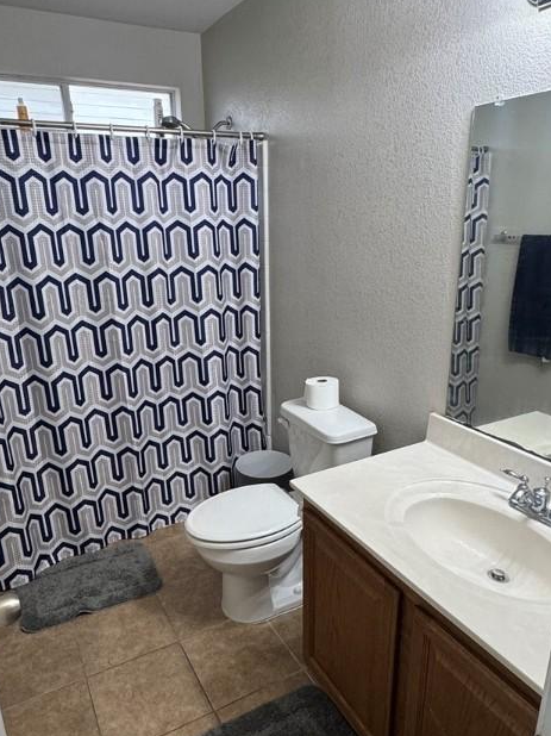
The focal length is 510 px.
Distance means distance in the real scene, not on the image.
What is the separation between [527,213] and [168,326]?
161 centimetres

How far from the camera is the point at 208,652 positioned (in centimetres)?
188

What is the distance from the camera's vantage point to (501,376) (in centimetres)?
156

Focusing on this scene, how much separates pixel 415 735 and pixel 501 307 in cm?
116

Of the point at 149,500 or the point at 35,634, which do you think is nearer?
the point at 35,634

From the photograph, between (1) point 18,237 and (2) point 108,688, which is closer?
(2) point 108,688

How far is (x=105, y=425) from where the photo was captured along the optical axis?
2414 mm

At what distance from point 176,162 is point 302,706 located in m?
2.20

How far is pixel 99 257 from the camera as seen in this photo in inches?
88.7

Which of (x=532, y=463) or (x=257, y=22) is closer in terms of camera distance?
(x=532, y=463)

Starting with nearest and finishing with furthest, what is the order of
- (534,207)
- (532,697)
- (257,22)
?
(532,697) < (534,207) < (257,22)

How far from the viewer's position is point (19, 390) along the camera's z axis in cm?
218

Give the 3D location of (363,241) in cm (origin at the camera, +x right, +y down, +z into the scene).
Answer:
(34, -48, 199)

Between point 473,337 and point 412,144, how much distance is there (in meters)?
0.67

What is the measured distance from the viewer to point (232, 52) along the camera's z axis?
263 cm

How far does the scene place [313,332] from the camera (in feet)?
7.80

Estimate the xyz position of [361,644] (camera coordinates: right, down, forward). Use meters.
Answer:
(0.23, 0.75, 1.37)

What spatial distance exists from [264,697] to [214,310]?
168cm

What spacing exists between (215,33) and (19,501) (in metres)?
2.53

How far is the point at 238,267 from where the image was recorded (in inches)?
103

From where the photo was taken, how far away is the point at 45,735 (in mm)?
1583

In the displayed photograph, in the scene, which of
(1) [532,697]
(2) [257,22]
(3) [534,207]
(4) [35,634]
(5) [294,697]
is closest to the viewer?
(1) [532,697]

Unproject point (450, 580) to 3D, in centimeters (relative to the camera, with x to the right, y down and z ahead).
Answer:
(39, 47, 113)
